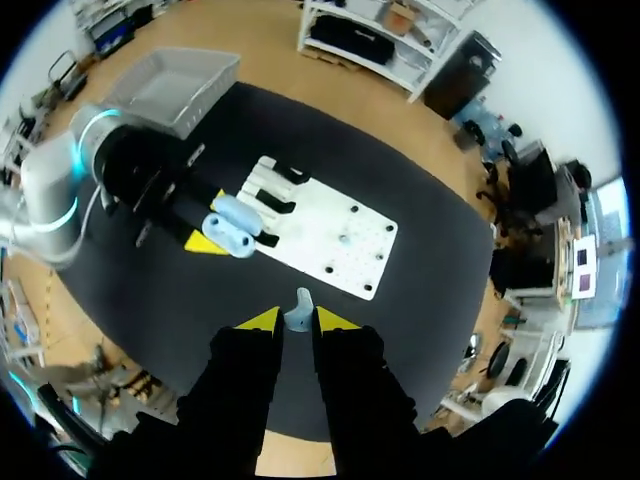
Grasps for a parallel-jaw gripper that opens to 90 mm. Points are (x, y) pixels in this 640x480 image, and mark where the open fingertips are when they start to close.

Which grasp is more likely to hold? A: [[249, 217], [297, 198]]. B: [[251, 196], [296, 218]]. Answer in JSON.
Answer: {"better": "B", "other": "blocked"}

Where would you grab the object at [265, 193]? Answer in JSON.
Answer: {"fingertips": [[268, 215], [280, 195]]}

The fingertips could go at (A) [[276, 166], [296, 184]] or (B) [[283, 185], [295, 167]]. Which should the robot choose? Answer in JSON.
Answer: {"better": "B", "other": "finger_hits_object"}

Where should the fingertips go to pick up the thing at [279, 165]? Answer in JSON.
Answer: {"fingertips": [[284, 186], [295, 168]]}

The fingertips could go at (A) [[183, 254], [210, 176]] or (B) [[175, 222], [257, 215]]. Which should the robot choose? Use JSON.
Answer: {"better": "A", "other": "too_narrow"}

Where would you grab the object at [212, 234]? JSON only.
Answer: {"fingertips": [[179, 246], [206, 175]]}

